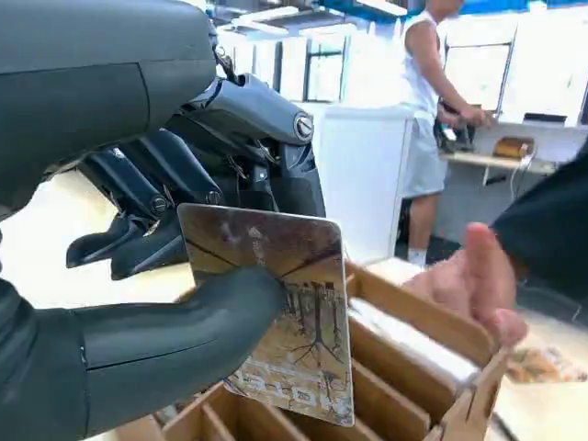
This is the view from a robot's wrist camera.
**Question:** Please report the distance between the lens and the box at <436, 363>.
Options: 0.207 metres | 0.102 metres
**Answer:** 0.207 metres

**Question:** How far into the scene is the surface at <55, 253>, counting from the camera?
Options: 0.283 metres | 0.132 metres | 0.608 metres
**Answer:** 0.608 metres

**Question:** Can you see whether the surface at <380, 321> or the surface at <379, 415> is farther from the camera?
Options: the surface at <379, 415> | the surface at <380, 321>
**Answer:** the surface at <380, 321>

**Question:** How far back from the lens is the surface at <412, 314>?
Options: 0.139 metres | 0.081 metres | 0.237 metres | 0.404 metres
**Answer:** 0.237 metres

**Question:** Given 0.1 metres, is the surface at <433, 344> nearer the camera than that?
Options: No | Yes
**Answer:** No

